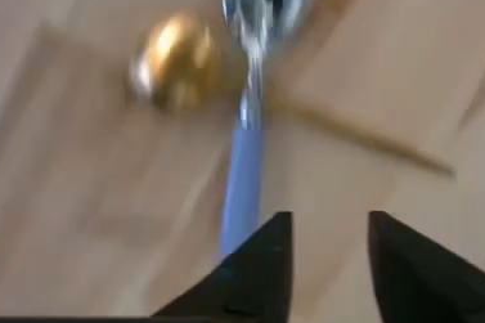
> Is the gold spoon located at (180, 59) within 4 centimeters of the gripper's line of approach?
No.
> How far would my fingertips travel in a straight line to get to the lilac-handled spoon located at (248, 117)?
I estimate 8.8 centimeters.
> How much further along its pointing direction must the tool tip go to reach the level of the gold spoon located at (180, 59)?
About 7.7 centimeters, forward only.
